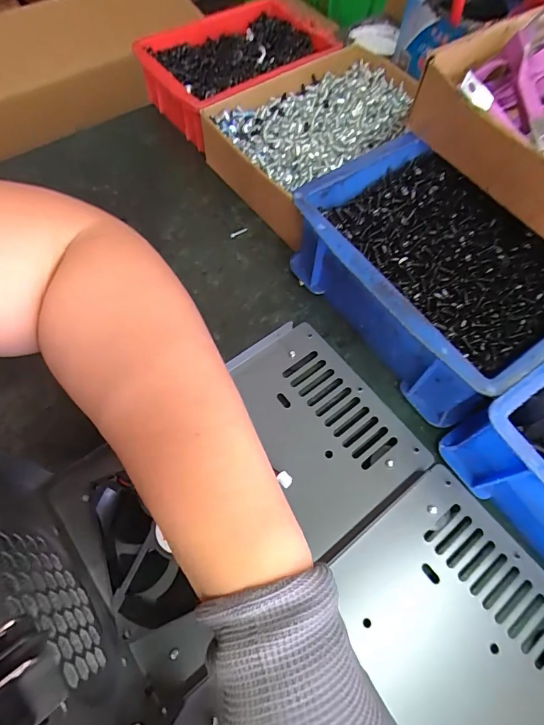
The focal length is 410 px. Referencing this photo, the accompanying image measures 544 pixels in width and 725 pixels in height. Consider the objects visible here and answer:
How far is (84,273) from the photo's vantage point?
0.187 m

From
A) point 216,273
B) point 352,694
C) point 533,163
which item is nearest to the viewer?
point 352,694

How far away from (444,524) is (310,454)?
0.333 feet

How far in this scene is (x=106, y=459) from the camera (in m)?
0.280

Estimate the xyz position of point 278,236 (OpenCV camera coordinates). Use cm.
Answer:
(0.6, -12.4, 40.7)

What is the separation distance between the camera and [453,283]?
339mm

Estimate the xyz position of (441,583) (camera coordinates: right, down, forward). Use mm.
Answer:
(109, 142, 267)

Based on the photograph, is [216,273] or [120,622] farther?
[216,273]

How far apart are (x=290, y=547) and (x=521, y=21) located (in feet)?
1.460

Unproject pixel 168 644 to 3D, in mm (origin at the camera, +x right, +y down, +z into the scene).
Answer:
(-61, 165, 243)

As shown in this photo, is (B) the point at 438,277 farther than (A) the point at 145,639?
Yes

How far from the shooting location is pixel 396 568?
10.61 inches

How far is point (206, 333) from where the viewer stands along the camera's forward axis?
0.642 feet

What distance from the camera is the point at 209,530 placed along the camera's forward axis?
0.145 m

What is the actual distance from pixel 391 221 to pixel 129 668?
14.19 inches

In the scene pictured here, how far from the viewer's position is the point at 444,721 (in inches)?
9.31

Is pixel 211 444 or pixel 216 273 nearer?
pixel 211 444

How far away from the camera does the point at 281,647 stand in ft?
0.421

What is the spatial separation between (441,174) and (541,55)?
0.118 meters

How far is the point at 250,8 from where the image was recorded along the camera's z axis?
0.483m

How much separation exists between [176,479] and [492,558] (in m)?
0.233

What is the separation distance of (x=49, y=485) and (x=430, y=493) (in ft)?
0.841

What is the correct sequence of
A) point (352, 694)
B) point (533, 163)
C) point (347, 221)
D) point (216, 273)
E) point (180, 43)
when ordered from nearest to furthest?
point (352, 694) < point (533, 163) < point (347, 221) < point (216, 273) < point (180, 43)
